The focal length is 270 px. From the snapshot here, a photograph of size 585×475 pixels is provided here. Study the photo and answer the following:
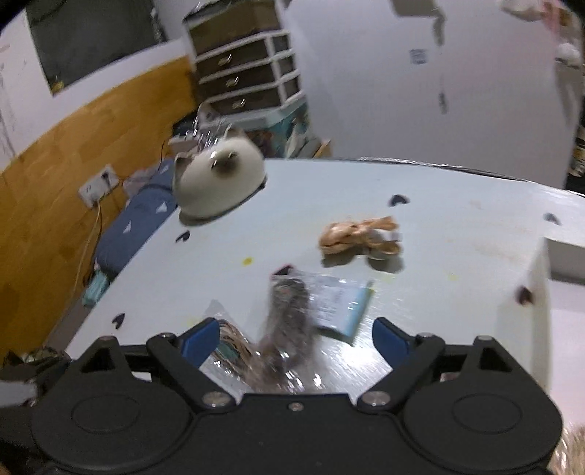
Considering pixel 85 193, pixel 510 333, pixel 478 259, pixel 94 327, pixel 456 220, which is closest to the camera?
pixel 510 333

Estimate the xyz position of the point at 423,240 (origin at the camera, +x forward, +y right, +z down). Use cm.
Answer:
(31.1, 15.6, -1.6)

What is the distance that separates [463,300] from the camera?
0.801 ft

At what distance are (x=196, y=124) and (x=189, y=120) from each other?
0.109m

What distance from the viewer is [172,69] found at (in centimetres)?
95.7

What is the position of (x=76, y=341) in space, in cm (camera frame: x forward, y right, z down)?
(33.0, -37.4, 14.9)

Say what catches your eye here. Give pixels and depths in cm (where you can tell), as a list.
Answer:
- grey packet (292, 317): 24.6 cm
- cord packet (230, 348)
- white box (563, 278)
- plush (219, 178): 41.9 cm
- ribbon (354, 235): 31.1 cm

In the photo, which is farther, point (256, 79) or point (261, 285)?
point (256, 79)

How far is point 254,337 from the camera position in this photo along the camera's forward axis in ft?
0.910

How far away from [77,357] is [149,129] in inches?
38.88

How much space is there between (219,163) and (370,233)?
27.0 centimetres

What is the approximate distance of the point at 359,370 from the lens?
0.227 meters

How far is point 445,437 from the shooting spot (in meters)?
0.042

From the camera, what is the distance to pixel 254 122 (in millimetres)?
847

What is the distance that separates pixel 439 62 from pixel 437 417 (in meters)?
1.037

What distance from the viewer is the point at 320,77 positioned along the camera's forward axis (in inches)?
35.78

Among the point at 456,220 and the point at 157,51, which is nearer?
the point at 456,220

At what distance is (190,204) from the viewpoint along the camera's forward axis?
43.4cm
